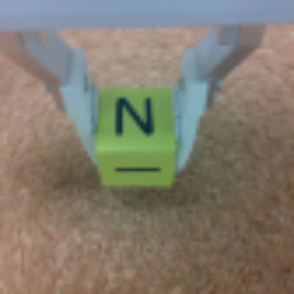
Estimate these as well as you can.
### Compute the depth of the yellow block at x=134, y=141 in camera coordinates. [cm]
~16.4 centimetres.

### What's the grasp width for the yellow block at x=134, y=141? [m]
~0.033 metres.

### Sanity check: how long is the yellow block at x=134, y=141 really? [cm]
~4.7 centimetres.

